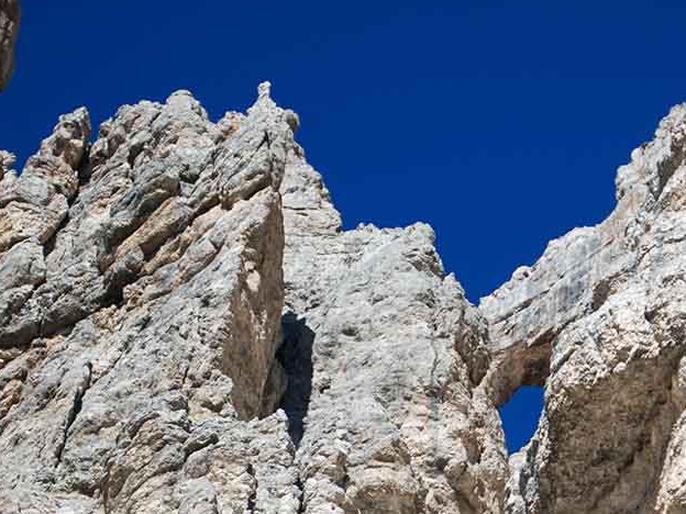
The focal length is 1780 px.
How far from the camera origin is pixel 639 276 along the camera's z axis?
14.3 m

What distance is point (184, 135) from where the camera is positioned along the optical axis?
50496 mm

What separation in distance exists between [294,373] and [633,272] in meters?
31.4

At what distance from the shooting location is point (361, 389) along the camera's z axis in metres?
44.0

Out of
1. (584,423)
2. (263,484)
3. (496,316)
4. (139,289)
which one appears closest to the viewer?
(584,423)

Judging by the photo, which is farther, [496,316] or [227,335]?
[496,316]

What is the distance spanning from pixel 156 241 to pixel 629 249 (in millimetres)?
30098

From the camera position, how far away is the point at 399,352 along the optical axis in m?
45.4

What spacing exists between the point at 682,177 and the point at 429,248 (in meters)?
34.9

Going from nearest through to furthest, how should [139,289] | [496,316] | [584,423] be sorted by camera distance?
[584,423], [139,289], [496,316]

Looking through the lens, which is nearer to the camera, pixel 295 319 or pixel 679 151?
pixel 679 151

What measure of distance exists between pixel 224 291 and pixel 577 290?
11.1 m

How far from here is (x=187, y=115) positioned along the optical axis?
2022 inches

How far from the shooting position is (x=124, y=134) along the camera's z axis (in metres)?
53.4

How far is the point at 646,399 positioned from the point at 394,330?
33.0 m

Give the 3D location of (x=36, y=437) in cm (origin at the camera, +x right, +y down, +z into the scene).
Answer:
(-670, 399, 3986)

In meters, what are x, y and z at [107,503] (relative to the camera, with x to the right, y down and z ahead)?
(-4.81, 5.06, 36.91)

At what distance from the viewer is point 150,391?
39261 mm

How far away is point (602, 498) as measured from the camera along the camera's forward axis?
13.9 m

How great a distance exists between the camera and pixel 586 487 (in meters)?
13.9

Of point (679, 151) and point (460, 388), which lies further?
point (460, 388)

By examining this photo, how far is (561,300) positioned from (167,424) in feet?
48.2

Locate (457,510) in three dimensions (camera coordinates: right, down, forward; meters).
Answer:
(2.65, 5.89, 41.17)
